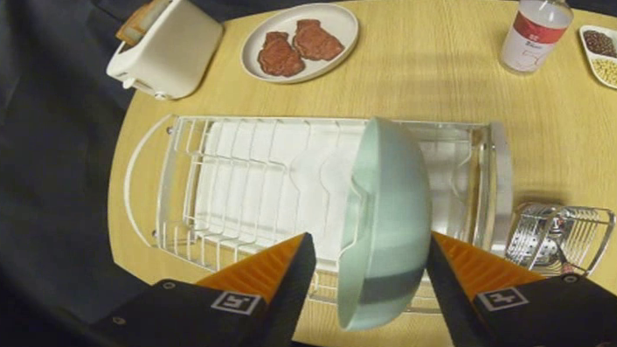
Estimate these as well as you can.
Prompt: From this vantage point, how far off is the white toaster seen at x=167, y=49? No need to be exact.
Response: 43 cm

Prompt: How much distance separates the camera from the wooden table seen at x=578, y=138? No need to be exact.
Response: 24 cm

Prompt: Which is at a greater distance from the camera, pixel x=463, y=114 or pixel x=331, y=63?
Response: pixel x=331, y=63

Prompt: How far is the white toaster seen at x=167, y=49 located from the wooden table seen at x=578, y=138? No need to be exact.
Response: 66 cm

